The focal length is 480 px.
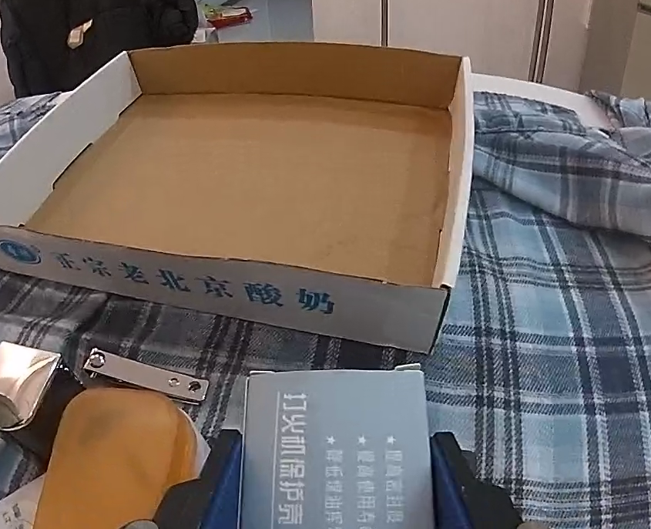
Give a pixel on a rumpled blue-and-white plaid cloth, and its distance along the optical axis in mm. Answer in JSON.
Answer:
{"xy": [639, 362], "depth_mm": 160}

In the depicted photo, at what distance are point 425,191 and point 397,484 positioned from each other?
0.163 m

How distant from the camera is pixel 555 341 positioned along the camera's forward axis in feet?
0.559

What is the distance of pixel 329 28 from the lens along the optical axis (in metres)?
1.535

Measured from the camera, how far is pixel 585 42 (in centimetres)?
126.2

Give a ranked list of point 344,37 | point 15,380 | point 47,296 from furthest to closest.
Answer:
1. point 344,37
2. point 47,296
3. point 15,380

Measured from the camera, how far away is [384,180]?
24.0 centimetres

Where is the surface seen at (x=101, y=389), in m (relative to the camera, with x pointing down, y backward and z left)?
(0.035, -0.125, 0.066)

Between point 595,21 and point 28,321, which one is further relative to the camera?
point 595,21

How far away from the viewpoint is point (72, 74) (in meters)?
1.248

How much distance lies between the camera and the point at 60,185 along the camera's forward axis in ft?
0.857

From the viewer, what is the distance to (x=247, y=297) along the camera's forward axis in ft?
0.560

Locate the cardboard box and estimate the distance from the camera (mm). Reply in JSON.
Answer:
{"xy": [249, 183], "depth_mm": 246}

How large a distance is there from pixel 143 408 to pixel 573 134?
10.40 inches

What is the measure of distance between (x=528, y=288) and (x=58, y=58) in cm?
153.0

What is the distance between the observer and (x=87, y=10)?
114.1 centimetres

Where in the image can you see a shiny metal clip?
(145, 382)

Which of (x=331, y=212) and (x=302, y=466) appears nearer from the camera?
(x=302, y=466)

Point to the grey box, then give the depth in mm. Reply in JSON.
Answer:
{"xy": [340, 491], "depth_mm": 99}

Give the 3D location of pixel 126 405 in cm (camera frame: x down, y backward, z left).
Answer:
(3.8, -12.0, 5.6)

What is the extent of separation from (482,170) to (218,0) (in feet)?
11.896
